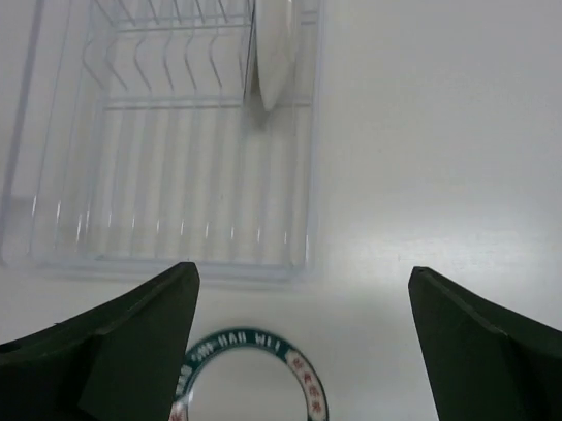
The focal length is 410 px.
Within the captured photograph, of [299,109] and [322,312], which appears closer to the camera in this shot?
[322,312]

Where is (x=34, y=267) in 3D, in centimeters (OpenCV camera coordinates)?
(-29.8, 7.0, 50.9)

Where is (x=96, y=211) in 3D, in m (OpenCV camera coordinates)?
(-0.222, 0.001, 0.505)

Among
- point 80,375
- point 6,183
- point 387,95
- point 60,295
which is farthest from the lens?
point 6,183

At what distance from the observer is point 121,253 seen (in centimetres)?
48.9

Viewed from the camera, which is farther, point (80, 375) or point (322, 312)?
point (322, 312)

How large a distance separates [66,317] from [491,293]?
1.563 feet

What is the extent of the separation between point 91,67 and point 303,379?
0.467m

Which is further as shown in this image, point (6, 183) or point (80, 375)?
point (6, 183)

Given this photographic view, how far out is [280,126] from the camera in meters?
0.475

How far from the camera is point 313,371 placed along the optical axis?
41.6cm

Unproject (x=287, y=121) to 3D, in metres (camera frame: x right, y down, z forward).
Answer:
(0.008, -0.104, 0.475)

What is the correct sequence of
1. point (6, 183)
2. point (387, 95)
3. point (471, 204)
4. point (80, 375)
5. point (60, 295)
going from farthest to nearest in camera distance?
1. point (6, 183)
2. point (60, 295)
3. point (387, 95)
4. point (471, 204)
5. point (80, 375)

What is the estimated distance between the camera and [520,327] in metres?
0.083

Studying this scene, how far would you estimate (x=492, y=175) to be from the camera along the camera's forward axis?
41.8 cm

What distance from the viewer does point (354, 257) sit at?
1.421 feet

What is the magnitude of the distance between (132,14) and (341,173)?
1.148ft

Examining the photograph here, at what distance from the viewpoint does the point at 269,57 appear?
0.334m

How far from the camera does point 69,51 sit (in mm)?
553

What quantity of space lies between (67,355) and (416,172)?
413 millimetres

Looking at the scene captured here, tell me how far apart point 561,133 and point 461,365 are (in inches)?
16.67

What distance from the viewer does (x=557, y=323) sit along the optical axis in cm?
38.2

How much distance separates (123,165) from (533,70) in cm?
48.7
